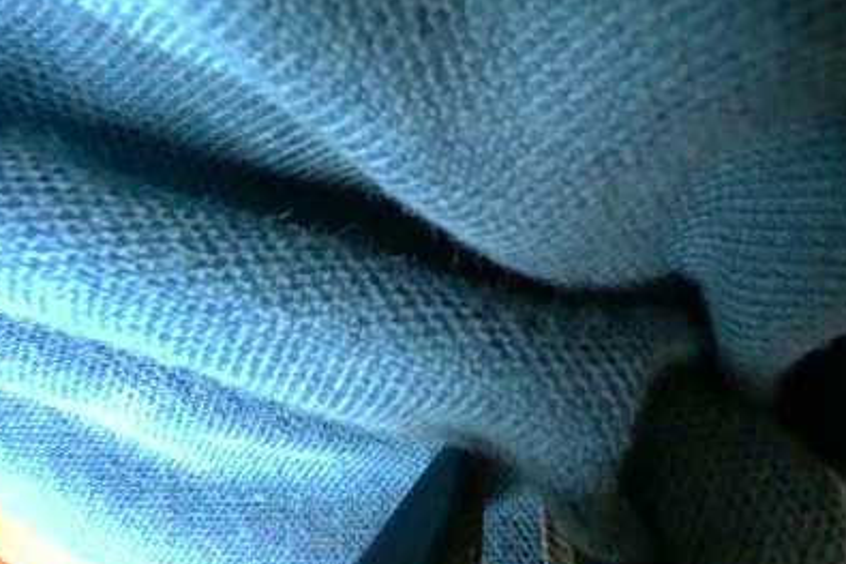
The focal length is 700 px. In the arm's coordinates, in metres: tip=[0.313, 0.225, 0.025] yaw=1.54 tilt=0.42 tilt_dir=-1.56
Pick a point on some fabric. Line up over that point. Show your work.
Fabric: at (367, 142)
Spot straight below the gripper: (508, 480)
Gap right in the image: about -0.013 m
Gap up in the image: about 0.049 m
Image right, in the arm's axes = (cos(yaw), sin(yaw)) = (cos(1.54), sin(1.54)) = (0.031, 1.000)
Image up, in the arm's axes = (-sin(yaw), cos(yaw)) = (-1.000, 0.031)
Move = gap right * image right + gap up * image up = -0.013 * (0.031, 1.000) + 0.049 * (-1.000, 0.031) = (-0.049, -0.011) m
Target = tip + move = (0.313, 0.225) + (-0.049, -0.011) = (0.264, 0.214) m
Length of the move = sqrt((-0.049)^2 + (-0.011)^2) = 0.050 m
Already lined up (within 0.02 m)? 0.050 >= 0.02, so no
